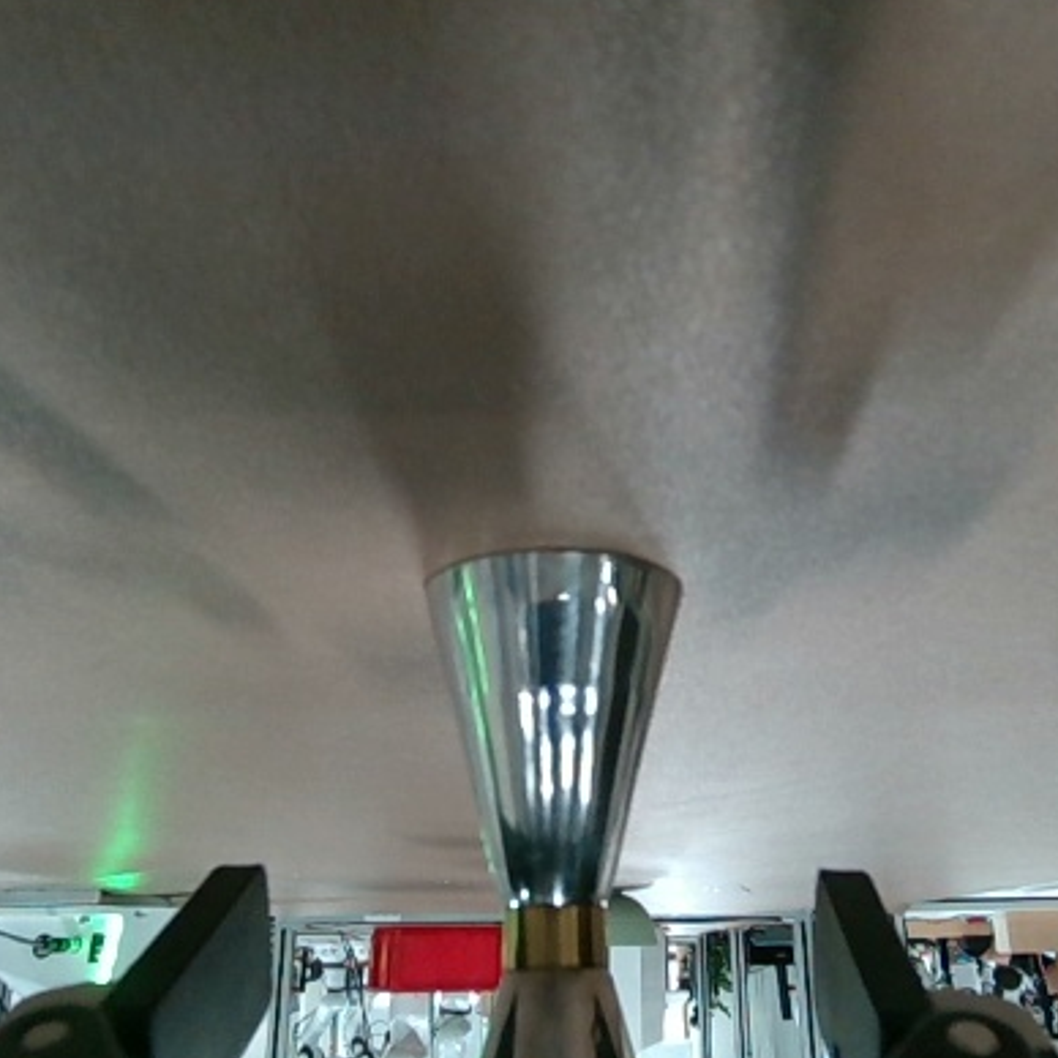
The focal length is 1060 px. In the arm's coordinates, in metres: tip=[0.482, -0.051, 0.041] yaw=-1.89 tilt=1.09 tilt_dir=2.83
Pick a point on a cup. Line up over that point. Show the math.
Cup: pixel (552, 696)
Going straight down, the gripper lands at: (535, 621)
Offset right in the image ~ 0.004 m
Offset up in the image ~ 0.027 m (as if seen from straight overhead; perspective puts the point's pixel below the landing spot)
Image right, in the arm's axes = (cos(yaw), sin(yaw)) = (cos(-1.89), sin(-1.89)) = (-0.314, -0.949)
Image up, in the arm's axes = (-sin(yaw), cos(yaw)) = (0.949, -0.314)
Move = offset right * image right + offset up * image up = 0.004 * (-0.314, -0.949) + 0.027 * (0.949, -0.314) = (0.024, -0.012) m
New position = tip + move = (0.482, -0.051) + (0.024, -0.012) = (0.506, -0.063) m
Length of the move = sqrt(0.024**2 + (-0.012)**2) = 0.027 m
Lined up before the move (within 0.02 m)? 0.027 >= 0.02, so no
